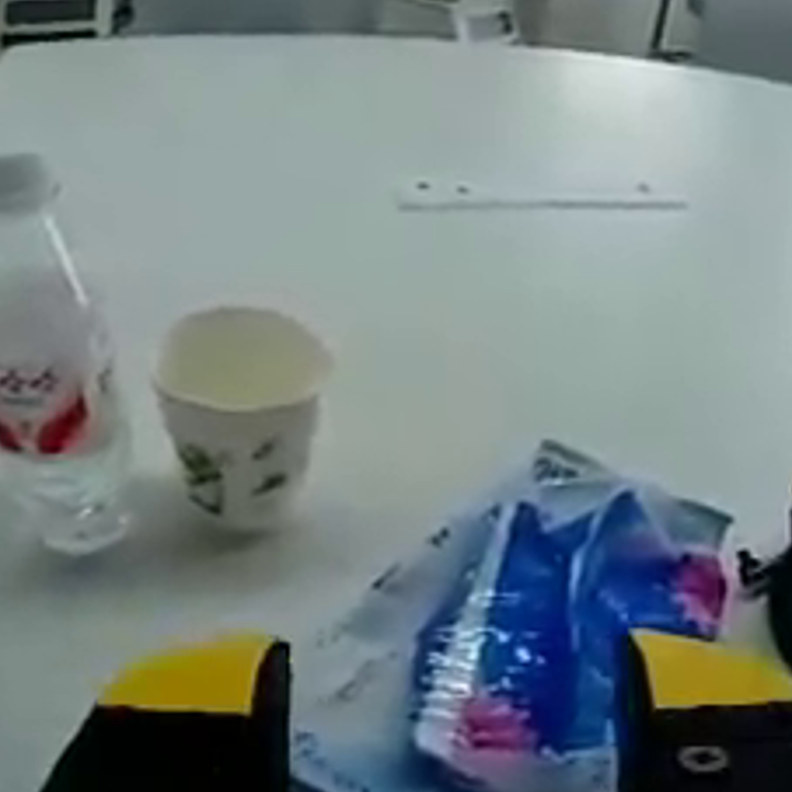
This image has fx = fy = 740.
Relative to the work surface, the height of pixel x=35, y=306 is 12.3 cm.
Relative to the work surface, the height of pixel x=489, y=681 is 1.9 cm.
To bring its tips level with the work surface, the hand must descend 14.6 cm.
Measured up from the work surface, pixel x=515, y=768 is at 2.3 cm.
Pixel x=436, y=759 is 2.0 cm above the work surface.
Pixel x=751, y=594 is 0.0 cm above the work surface.
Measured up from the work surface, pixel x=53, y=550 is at 0.0 cm.
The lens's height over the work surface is 25.6 cm.
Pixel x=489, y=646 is 2.0 cm above the work surface.
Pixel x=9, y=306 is 12.5 cm above the work surface.
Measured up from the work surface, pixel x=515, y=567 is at 2.2 cm.
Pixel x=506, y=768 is 2.3 cm above the work surface.
